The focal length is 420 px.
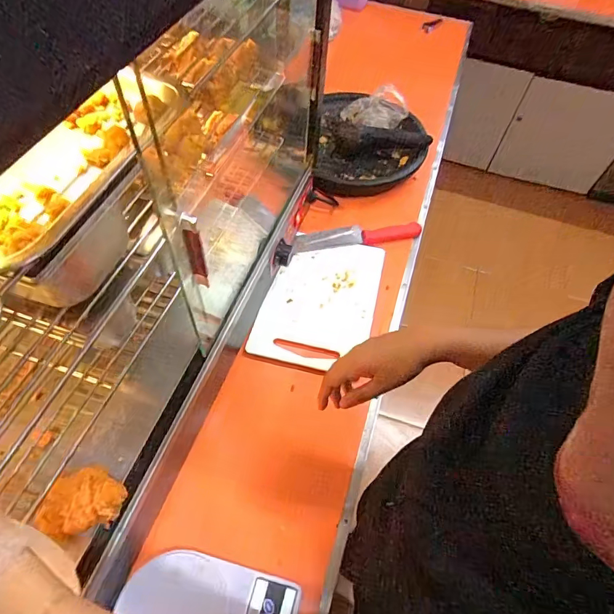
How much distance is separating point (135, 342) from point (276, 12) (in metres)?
0.522

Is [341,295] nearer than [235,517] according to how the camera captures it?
No

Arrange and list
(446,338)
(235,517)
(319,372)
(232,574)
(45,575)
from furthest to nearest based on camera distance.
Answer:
(319,372)
(235,517)
(232,574)
(446,338)
(45,575)

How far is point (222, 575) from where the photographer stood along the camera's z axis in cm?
54.4

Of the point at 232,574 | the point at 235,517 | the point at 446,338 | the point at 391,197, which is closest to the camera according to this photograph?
the point at 446,338

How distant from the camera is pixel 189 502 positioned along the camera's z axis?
0.626m

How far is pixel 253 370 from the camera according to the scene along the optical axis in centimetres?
73.1

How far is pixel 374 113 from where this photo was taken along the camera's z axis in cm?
104.2

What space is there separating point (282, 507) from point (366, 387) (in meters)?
0.262

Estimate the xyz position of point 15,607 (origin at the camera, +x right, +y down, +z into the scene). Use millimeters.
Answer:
(-178, 184, 261)

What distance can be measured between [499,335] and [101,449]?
501mm

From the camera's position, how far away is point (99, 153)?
14.21 inches

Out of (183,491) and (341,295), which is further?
(341,295)

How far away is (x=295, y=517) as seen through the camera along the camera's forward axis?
0.616 meters

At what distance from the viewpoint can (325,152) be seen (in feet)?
3.314

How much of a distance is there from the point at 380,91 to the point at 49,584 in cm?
108.8

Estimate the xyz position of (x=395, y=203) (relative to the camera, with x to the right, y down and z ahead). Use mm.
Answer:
(216, -251, 1010)

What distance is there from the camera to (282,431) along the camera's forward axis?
68.0 cm

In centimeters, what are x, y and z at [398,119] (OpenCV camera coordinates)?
(22.9, -46.7, 103.4)

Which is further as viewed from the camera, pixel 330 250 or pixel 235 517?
pixel 330 250

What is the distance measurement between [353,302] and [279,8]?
490 millimetres

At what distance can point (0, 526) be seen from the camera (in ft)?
0.943

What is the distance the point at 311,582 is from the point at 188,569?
164 millimetres
